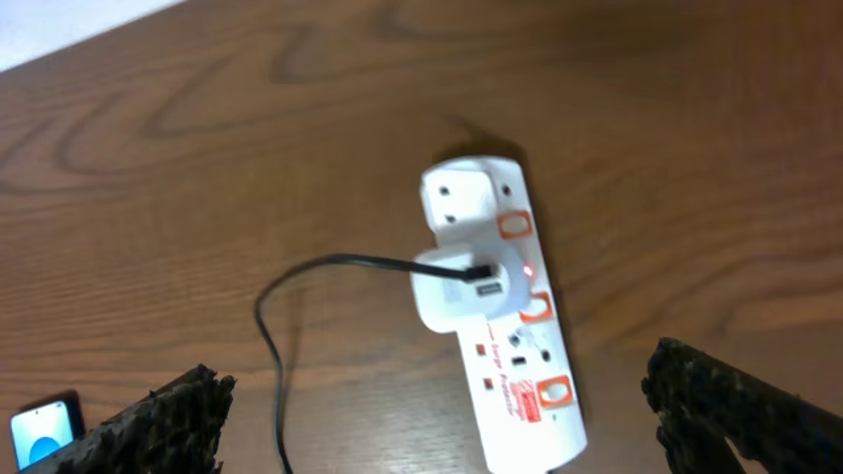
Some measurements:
the white adapter at (x=498, y=314) ahead of fingertips along the gripper's pointing direction - 136 mm.
the white adapter at (x=498, y=314) lateral side vs the fingertips - Right.
